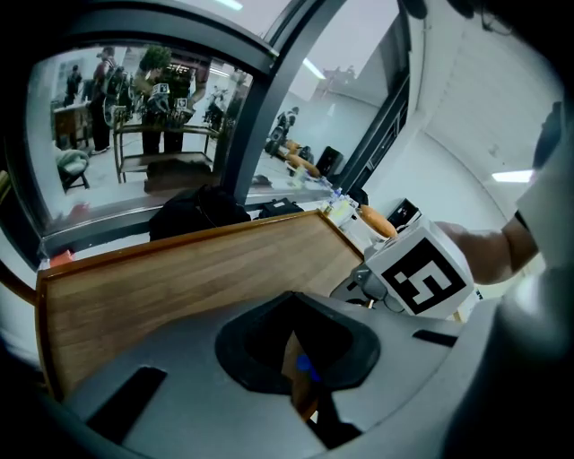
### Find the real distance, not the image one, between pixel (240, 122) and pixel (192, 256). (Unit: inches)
20.5 in.

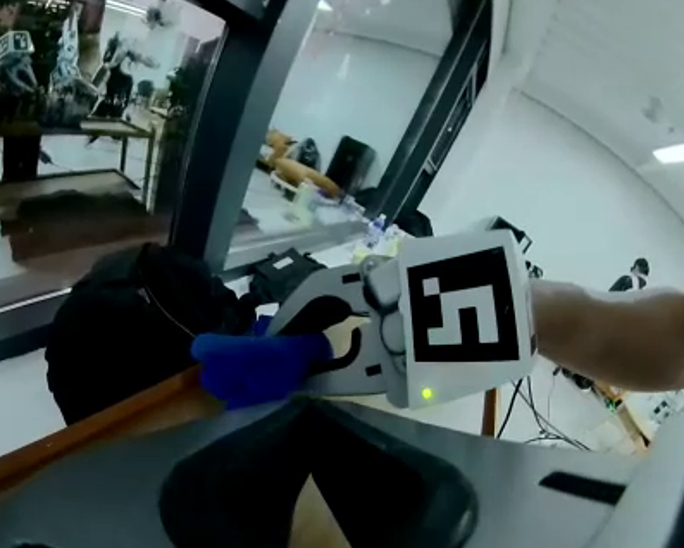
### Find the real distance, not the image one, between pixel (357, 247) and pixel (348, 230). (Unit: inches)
6.5 in.

